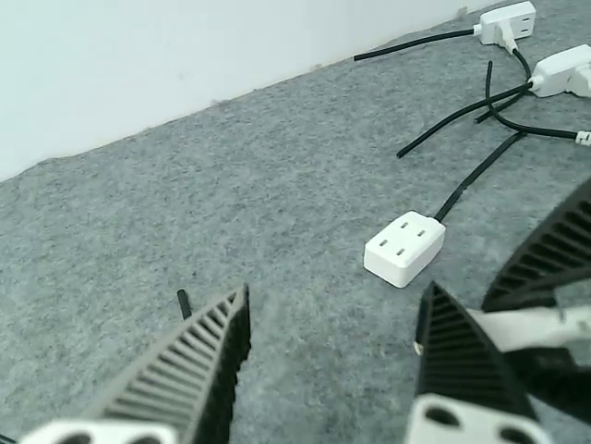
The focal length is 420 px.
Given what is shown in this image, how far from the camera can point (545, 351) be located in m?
0.109

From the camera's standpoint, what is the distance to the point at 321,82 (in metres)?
0.457

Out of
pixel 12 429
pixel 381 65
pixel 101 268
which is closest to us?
pixel 12 429

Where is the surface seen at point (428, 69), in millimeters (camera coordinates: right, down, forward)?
(140, -158, 434)

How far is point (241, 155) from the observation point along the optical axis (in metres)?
0.386

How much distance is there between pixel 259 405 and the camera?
22.0 cm

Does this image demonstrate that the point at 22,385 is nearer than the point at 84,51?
Yes

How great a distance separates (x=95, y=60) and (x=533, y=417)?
0.438 meters

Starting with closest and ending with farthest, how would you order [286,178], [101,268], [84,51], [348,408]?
1. [348,408]
2. [101,268]
3. [286,178]
4. [84,51]

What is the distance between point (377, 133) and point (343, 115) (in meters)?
0.047

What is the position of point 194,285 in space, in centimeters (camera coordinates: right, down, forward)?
(-6.8, 4.3, 28.7)

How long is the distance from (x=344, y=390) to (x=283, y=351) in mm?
41

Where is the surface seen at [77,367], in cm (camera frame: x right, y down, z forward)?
(-13.3, 8.9, 25.7)

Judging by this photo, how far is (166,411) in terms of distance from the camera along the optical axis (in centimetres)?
7.7

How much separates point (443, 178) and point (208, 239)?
0.184 meters

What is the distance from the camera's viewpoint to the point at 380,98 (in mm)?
412

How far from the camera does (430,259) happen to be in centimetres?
26.1

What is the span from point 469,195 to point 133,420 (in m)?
0.277

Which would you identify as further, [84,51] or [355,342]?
[84,51]

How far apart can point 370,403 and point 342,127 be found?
0.253 m

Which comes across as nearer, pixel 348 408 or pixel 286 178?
pixel 348 408

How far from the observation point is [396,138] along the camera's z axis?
1.187 ft

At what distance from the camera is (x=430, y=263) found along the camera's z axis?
264mm
